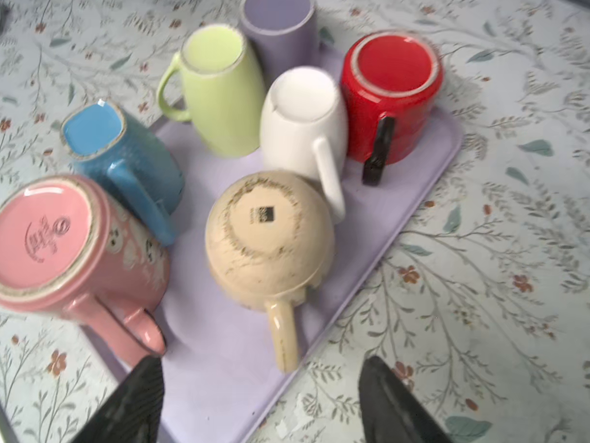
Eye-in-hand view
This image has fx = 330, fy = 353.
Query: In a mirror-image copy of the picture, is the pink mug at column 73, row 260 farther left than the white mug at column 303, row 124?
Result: no
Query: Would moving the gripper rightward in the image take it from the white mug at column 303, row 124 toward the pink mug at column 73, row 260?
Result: no
